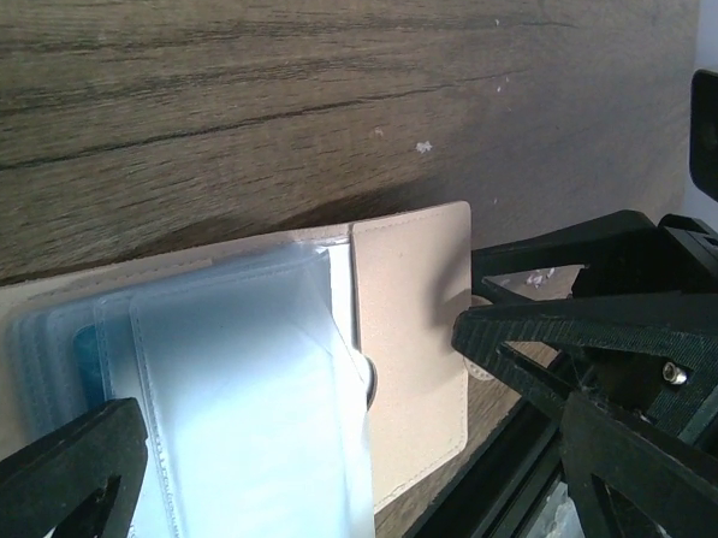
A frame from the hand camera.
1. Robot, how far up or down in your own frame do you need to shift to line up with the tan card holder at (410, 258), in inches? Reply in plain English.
Roughly 0.2 inches up.
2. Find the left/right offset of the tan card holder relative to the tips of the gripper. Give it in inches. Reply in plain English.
It's 0.8 inches right.
